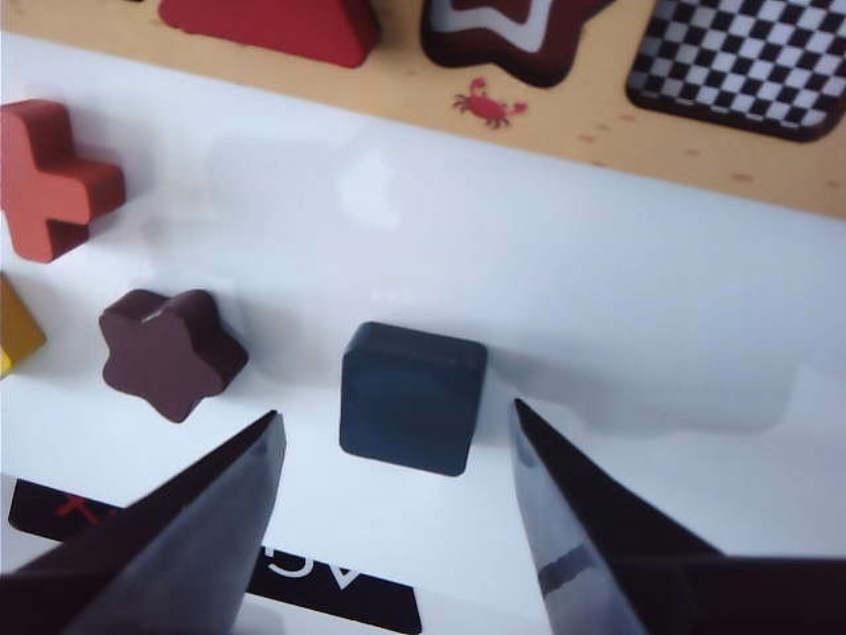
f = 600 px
Q1. The counter at 688,344 from the cube at 411,397, distance? Answer in inches. Leave out the unit.
A1. 2.4

Q2. how wide would u say the cube at 411,397 is
Answer in inches. Leave out the unit.
A2. 1.3

